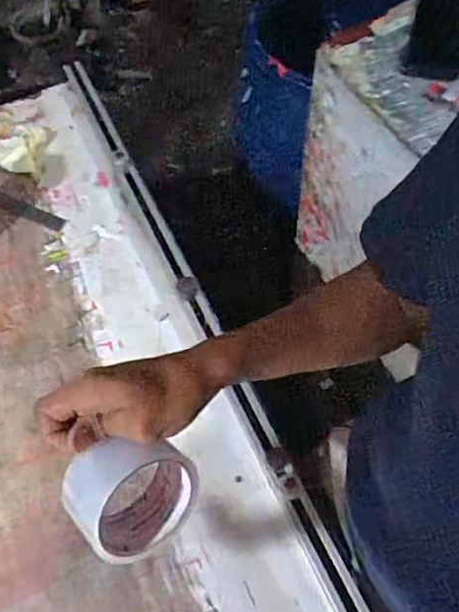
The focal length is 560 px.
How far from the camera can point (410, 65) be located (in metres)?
0.77

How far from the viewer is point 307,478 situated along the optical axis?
75.2 centimetres

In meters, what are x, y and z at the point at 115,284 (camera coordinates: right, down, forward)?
(-0.185, -0.035, 0.907)

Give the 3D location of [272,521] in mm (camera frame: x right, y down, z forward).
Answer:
(57, 284, 730)

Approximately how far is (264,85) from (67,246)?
18.88 inches

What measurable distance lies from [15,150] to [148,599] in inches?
30.97

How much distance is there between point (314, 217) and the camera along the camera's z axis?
3.499 feet

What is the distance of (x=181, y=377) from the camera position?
0.41 m

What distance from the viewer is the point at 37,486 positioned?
2.510 ft

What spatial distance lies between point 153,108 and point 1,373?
4.166 feet

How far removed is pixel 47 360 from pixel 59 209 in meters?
0.29

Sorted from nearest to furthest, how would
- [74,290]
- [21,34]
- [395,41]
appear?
1. [395,41]
2. [74,290]
3. [21,34]

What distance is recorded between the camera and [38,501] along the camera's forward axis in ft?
2.48

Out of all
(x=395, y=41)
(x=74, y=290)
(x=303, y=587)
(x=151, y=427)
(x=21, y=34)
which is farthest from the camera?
(x=21, y=34)

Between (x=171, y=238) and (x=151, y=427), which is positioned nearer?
(x=151, y=427)

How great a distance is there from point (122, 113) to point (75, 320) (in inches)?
54.02

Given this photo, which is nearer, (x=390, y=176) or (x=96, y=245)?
(x=390, y=176)

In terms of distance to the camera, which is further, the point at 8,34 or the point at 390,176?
the point at 8,34

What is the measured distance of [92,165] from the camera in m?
1.04

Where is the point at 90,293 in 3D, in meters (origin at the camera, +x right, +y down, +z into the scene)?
(-0.224, -0.021, 0.901)

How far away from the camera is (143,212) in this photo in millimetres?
973

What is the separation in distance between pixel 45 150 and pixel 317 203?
51.7cm

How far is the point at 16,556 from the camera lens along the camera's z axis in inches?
28.63
